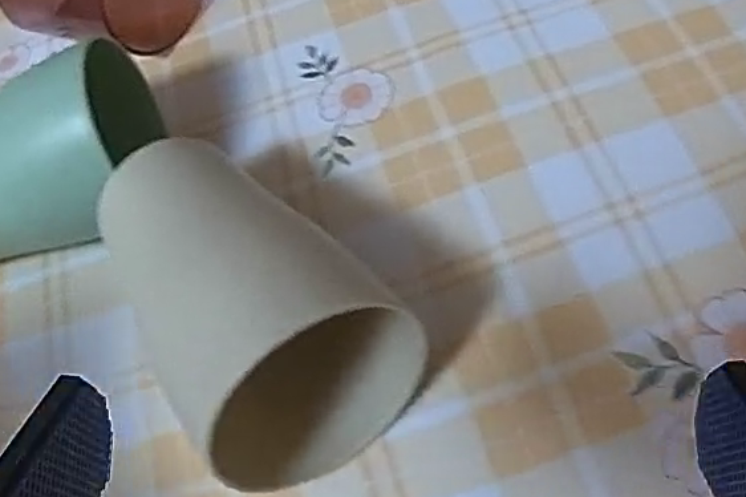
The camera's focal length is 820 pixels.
**With the camera turned upside down around its lens axis, which side of the green cup at pixel (7, 180) would the beige cup at pixel (250, 318) be on, right or left?**
Left

**A mislabeled point sits on the beige cup at pixel (250, 318) although it was supposed to mark the green cup at pixel (7, 180). Is the mistake an offset to the left or right?**
Right

